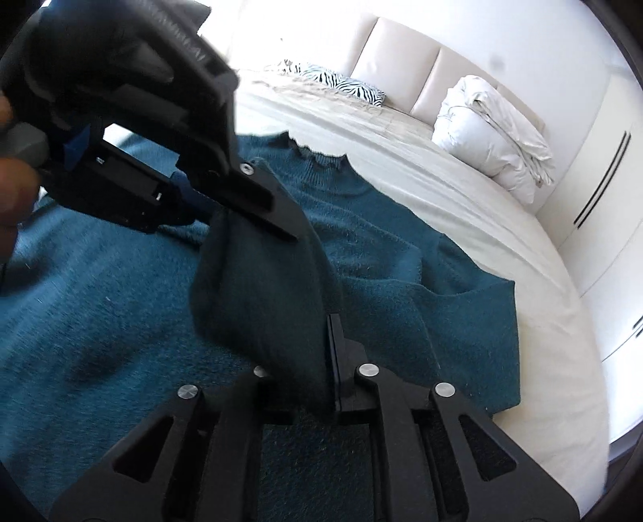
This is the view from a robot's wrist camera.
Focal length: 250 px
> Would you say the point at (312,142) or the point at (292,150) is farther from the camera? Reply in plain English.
Probably the point at (312,142).
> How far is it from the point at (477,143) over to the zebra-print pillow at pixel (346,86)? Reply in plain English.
It's about 71.0 centimeters.
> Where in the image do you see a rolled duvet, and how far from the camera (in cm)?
(490,137), 72.5 centimeters
